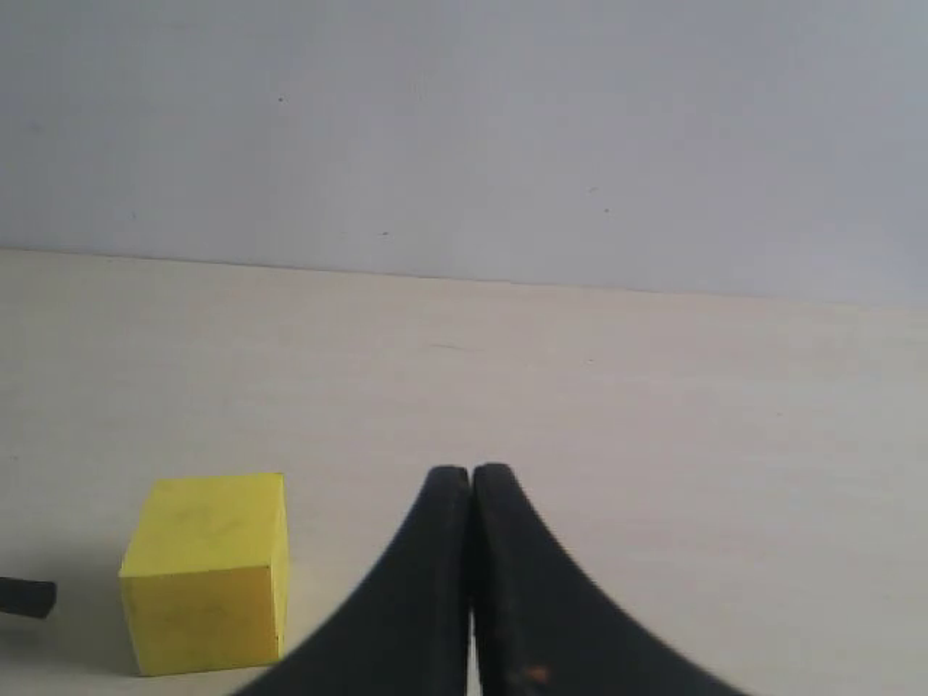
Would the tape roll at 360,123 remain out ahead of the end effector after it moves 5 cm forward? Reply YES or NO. Tape roll not visible
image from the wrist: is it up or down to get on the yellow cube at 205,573 Down
